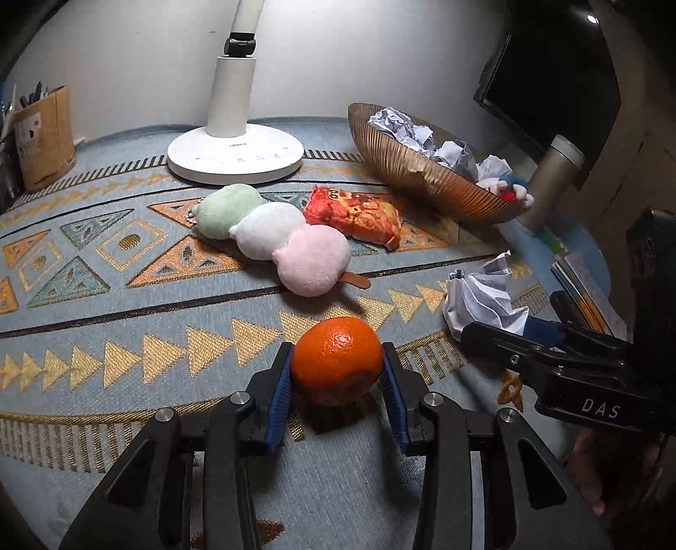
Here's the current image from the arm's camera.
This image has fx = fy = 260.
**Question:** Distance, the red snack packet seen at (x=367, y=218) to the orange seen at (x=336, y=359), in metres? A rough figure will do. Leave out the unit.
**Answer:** 0.14

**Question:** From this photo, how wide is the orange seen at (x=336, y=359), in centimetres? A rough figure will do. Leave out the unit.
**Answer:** 4

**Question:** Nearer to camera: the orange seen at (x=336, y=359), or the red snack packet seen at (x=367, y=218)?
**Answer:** orange

